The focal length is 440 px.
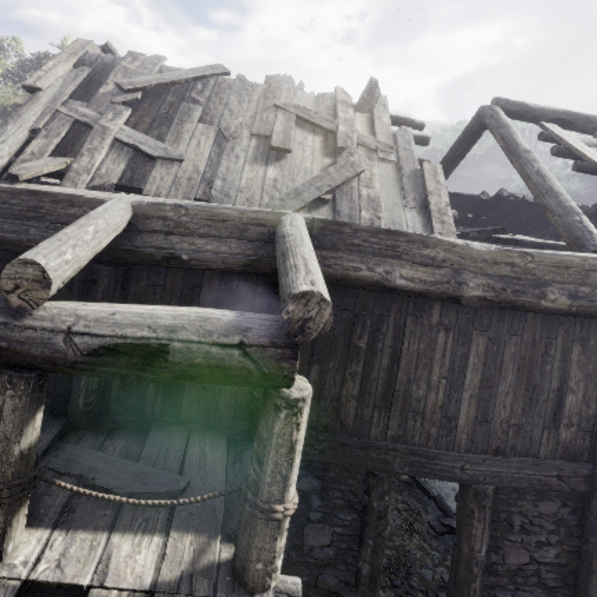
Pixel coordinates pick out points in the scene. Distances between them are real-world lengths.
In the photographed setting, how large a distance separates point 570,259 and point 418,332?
2280 mm

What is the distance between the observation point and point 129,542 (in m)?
4.29

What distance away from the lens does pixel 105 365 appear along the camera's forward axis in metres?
3.63

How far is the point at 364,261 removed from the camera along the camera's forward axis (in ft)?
19.2

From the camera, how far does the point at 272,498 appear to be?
154 inches

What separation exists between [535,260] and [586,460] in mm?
2964

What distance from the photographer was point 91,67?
822 cm

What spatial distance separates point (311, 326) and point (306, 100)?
22.7ft

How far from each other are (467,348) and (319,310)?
3.52 meters

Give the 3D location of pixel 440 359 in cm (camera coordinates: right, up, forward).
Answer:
(192, -81, 633)

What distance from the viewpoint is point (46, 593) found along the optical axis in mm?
3894

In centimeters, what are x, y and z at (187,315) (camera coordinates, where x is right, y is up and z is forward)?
(-94, -13, 368)

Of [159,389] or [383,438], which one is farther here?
[383,438]

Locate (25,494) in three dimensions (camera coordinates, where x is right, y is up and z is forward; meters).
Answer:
(-2.33, -1.64, 3.80)

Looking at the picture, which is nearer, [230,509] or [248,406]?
[230,509]

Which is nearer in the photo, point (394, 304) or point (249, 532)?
point (249, 532)

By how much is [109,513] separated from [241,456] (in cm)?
172

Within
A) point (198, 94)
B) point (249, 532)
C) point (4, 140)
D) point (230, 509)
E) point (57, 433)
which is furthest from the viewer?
point (198, 94)

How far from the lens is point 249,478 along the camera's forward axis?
13.2ft

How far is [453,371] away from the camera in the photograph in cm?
637

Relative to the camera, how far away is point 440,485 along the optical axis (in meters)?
12.2

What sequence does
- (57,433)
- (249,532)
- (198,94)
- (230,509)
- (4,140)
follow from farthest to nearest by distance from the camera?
(198,94) > (4,140) > (57,433) > (230,509) > (249,532)

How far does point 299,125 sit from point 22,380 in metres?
6.65
